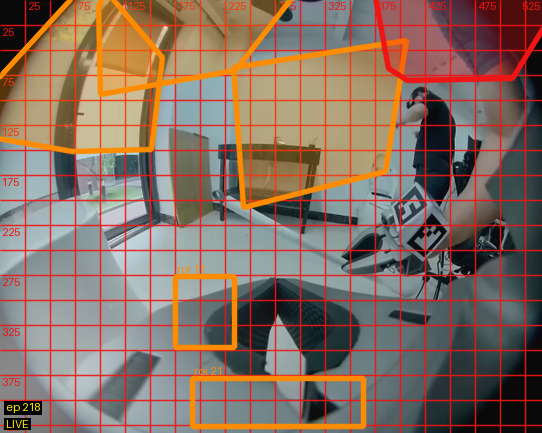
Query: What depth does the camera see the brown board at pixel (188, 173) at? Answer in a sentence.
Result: The camera is separated from the brown board at pixel (188, 173) by 1.24 m.
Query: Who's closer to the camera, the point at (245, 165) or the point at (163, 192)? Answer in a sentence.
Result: When the point at (245, 165) and the point at (163, 192) are compared by distance to the camera, the closer is the point at (163, 192).
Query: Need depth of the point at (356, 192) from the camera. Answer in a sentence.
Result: The distance from the camera to the point at (356, 192) is 1.55 m.
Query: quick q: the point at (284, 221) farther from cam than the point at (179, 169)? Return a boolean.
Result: true
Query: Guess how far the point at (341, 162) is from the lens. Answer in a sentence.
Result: The distance between the lens and the point at (341, 162) is 1.47 m.
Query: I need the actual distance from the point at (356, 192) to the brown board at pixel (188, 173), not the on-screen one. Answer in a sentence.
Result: As the crow flies, the point at (356, 192) to the brown board at pixel (188, 173) is 2.11 m.
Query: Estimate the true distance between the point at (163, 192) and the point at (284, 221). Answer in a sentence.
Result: Measured in 3D, the distance from the point at (163, 192) to the point at (284, 221) is 1.48 m.
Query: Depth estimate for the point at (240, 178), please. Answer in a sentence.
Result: The distance from the camera to the point at (240, 178) is 1.76 m.
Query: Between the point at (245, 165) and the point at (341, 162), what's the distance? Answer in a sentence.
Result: A string stretched from the point at (245, 165) to the point at (341, 162) would measure 1.30 m.
